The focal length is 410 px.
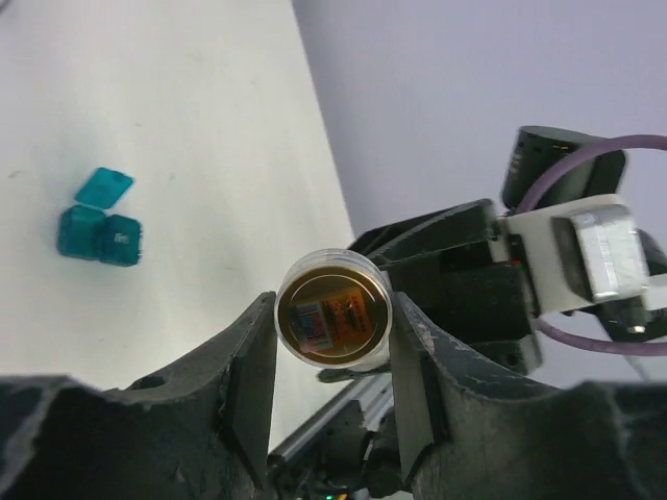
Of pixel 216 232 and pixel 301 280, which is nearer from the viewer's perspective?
pixel 301 280

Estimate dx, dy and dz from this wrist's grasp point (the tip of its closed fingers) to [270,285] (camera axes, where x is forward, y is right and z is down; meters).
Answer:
(0.355, -0.083, 0.026)

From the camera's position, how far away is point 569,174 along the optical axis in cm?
25.7

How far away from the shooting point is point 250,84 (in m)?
0.567

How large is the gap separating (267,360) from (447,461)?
0.062 m

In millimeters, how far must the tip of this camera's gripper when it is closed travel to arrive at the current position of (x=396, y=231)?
118

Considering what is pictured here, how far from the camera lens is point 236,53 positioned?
55.3 centimetres

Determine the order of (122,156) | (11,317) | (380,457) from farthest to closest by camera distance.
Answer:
1. (380,457)
2. (122,156)
3. (11,317)

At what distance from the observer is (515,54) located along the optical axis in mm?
629

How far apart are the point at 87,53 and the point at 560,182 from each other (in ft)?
1.334

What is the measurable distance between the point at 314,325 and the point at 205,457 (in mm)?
73

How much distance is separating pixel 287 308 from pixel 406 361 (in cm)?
4.4

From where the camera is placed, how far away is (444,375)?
7.7 cm

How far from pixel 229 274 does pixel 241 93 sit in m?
0.256

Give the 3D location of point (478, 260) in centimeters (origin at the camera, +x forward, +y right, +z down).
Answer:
(24.1, 8.2, 0.7)

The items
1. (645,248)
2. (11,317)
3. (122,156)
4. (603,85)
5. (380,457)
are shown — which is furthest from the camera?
(603,85)

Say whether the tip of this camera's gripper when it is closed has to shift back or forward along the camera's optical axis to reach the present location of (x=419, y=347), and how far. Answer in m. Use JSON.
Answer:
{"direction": "back", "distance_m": 0.054}

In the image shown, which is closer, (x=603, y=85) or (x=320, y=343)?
(x=320, y=343)

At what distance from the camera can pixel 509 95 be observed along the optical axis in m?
0.641

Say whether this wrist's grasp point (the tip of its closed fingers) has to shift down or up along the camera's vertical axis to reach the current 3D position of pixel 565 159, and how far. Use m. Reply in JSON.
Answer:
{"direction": "up", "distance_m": 0.074}

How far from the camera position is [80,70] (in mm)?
354

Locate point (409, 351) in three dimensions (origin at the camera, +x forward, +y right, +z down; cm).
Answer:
(10.7, 1.8, 2.7)

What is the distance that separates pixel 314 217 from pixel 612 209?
1.580ft

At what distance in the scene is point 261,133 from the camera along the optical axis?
0.560 meters

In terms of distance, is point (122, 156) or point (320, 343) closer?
point (320, 343)

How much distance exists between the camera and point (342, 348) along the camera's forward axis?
0.139 meters

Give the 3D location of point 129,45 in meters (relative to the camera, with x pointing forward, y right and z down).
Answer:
(0.404, -0.211, -0.205)
